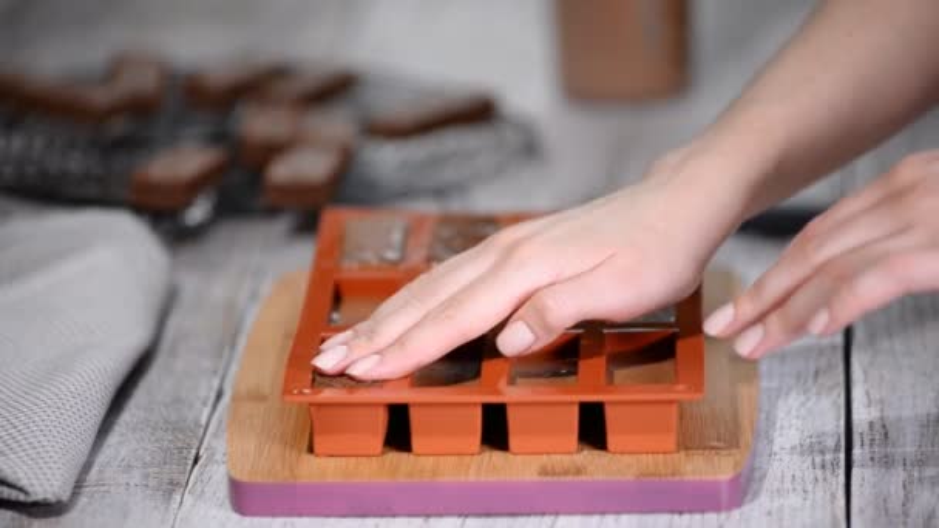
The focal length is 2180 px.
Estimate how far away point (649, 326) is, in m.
0.946
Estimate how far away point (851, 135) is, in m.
1.009
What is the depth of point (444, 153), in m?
1.336
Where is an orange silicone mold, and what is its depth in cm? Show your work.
Position in the image: (477, 369)
Edge pixels: (301, 317), (697, 397)
Apparent span = √((697 − 301)² + (397 − 317)²) = 404 px
Physical span ≈ 17.0 cm
Depth = focal length × physical span ÷ apparent span = 2180 × 17.0 ÷ 404 = 91.7 cm
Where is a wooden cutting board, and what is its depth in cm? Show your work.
Position in the image: (491, 471)
Edge pixels: (227, 443), (746, 457)
Apparent span = √((746 − 227)² + (457 − 443)²) = 519 px
Physical span ≈ 21.5 cm
Depth = focal length × physical span ÷ apparent span = 2180 × 21.5 ÷ 519 = 90.3 cm
